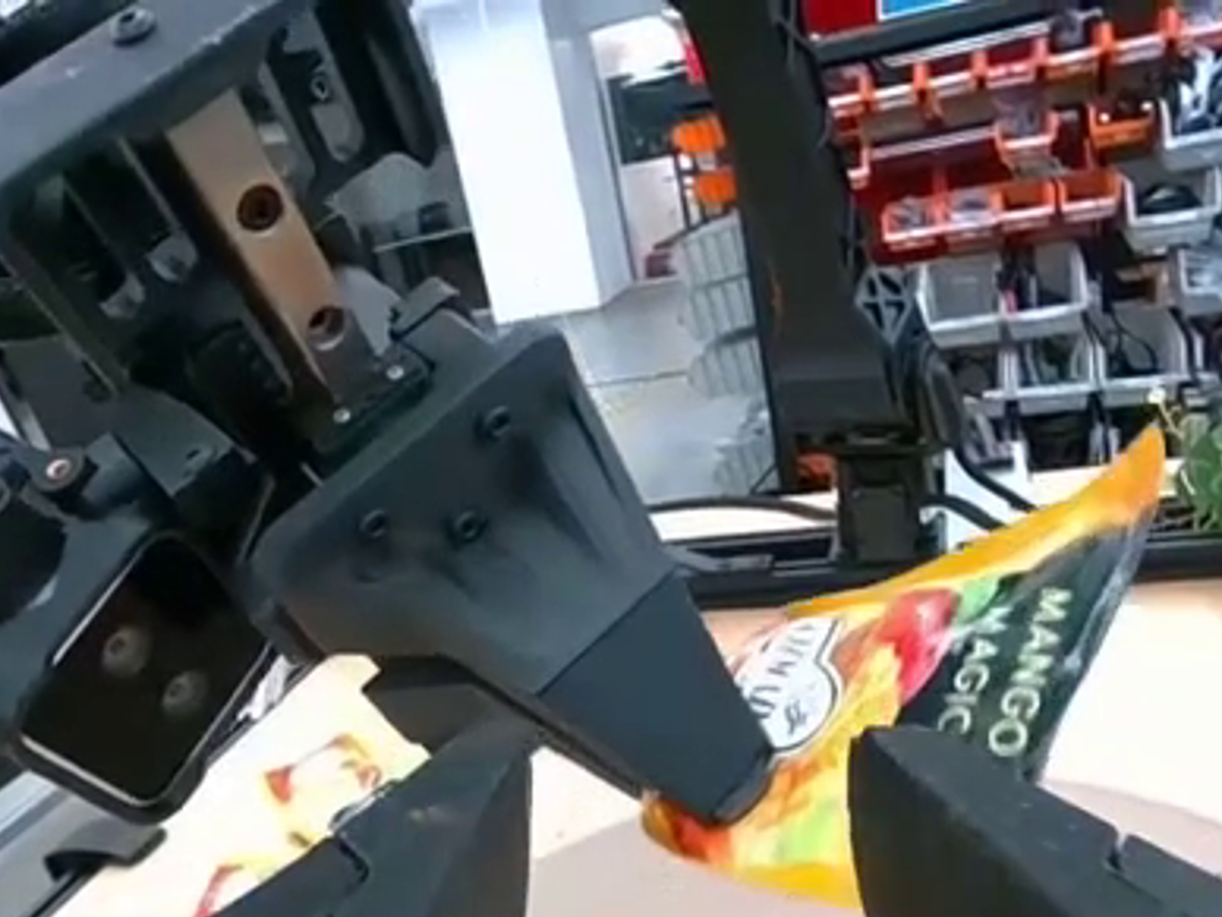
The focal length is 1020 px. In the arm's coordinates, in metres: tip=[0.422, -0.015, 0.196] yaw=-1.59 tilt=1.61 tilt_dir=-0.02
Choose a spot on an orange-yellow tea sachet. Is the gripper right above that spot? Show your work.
Orange-yellow tea sachet: pixel (936, 682)
Going straight down, the gripper lands: below the image
Error right in the image ≈ 0.037 m
Error up in the image ≈ 0.036 m
Image right, in the arm's axes = (cos(yaw), sin(yaw)) = (cos(-1.59), sin(-1.59)) = (-0.019, -1.000)
Image up, in the arm's axes = (-sin(yaw), cos(yaw)) = (1.000, -0.019)
Move = error right * image right + error up * image up = 0.037 * (-0.019, -1.000) + 0.036 * (1.000, -0.019) = (0.035, -0.038) m
Goal = tip + move = (0.422, -0.015) + (0.035, -0.038) = (0.457, -0.053) m
Length of the move = sqrt(0.035^2 + (-0.038)^2) = 0.052 m
Lined up (within 0.02 m)? 0.052 >= 0.02, so no
